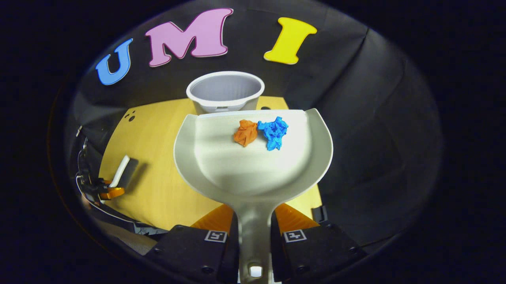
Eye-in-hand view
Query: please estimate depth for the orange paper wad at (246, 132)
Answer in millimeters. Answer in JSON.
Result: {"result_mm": 177}
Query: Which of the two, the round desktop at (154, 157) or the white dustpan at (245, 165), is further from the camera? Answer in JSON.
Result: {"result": "round desktop"}
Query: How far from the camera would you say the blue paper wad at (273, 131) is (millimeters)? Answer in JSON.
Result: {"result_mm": 178}
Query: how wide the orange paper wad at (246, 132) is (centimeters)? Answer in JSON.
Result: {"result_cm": 3.1}
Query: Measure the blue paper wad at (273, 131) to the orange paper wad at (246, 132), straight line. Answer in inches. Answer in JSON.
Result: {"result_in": 1.6}
